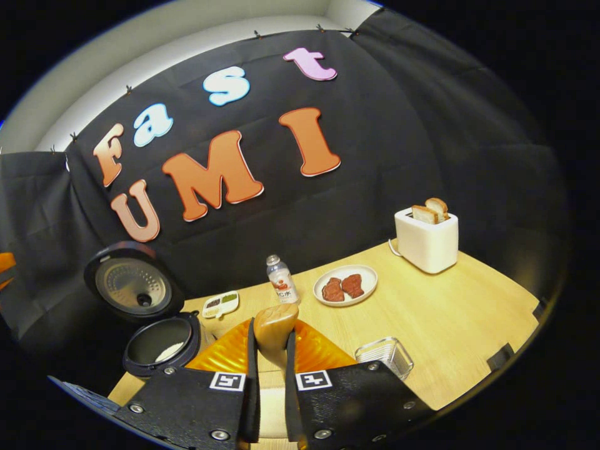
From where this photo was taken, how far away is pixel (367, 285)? Approximately 55.3 cm.
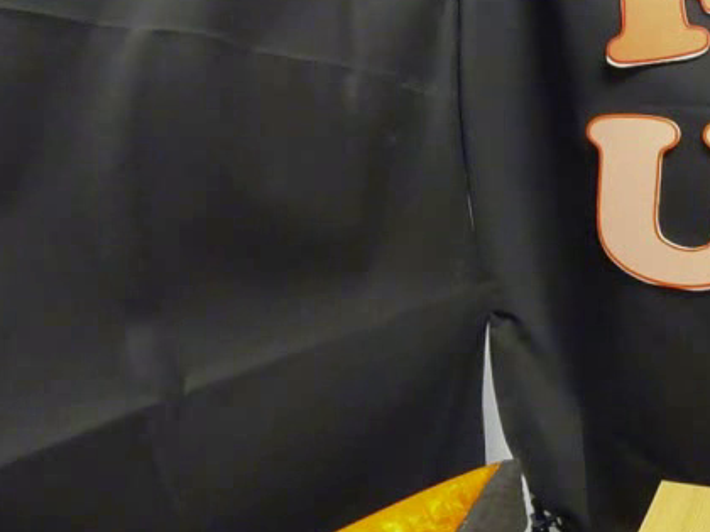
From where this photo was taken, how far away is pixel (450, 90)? Approximately 95.2 cm.
